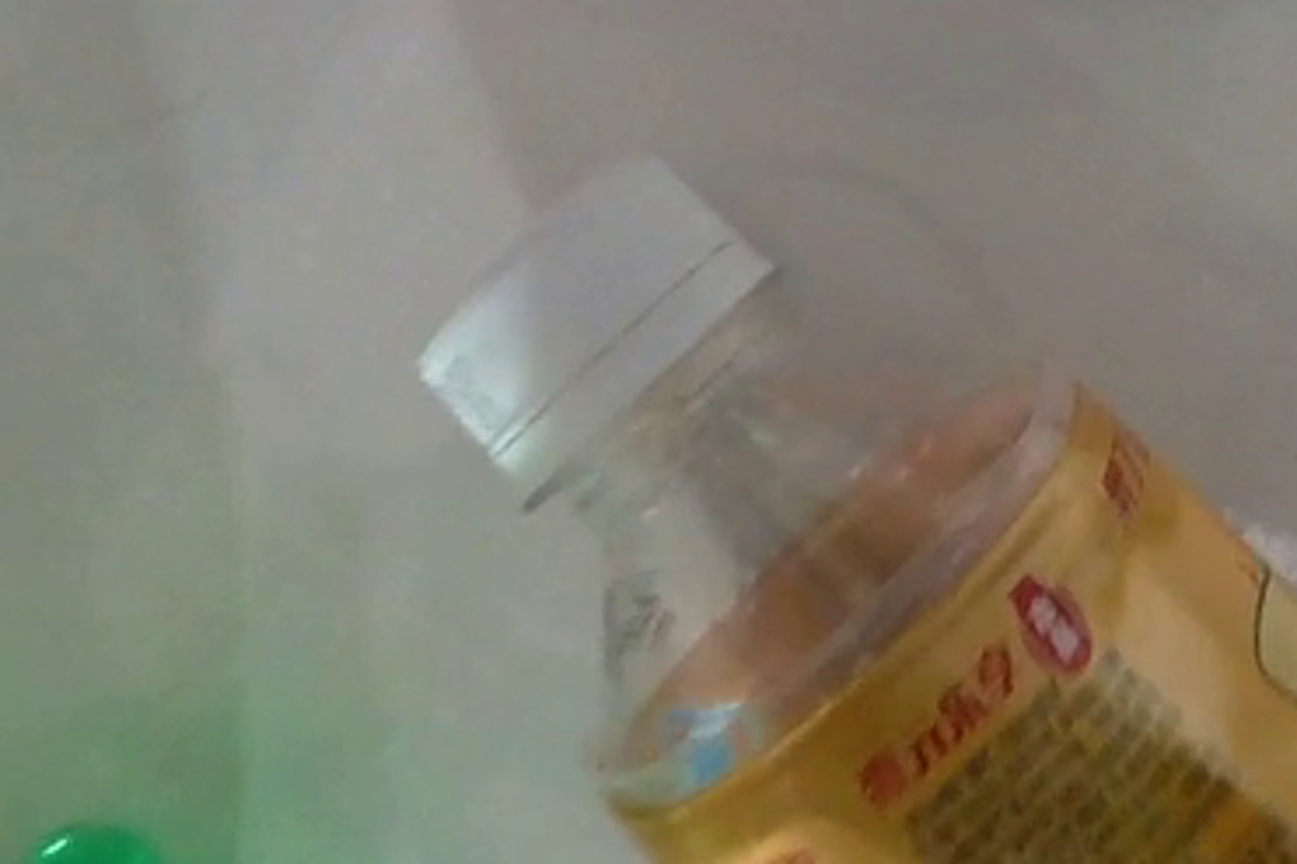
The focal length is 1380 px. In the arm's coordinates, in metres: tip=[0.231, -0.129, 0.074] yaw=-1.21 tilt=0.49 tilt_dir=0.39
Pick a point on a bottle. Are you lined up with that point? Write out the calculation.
Bottle: pixel (973, 732)
Going straight down, the gripper lands at: (657, 750)
Error right in the image ≈ 0.023 m
Error up in the image ≈ 0.003 m
Image right, in the arm's axes = (cos(yaw), sin(yaw)) = (cos(-1.21), sin(-1.21)) = (0.353, -0.936)
Image up, in the arm's axes = (-sin(yaw), cos(yaw)) = (0.936, 0.353)
Move = error right × image right + error up × image up = 0.023 × (0.353, -0.936) + 0.003 × (0.936, 0.353) = (0.011, -0.020) m
Goal = tip + move = (0.231, -0.129) + (0.011, -0.020) = (0.242, -0.149) m
Length of the move = √(0.011² + (-0.020)²) = 0.023 m
Lined up (within 0.02 m)? 0.023 ≥ 0.02, so no
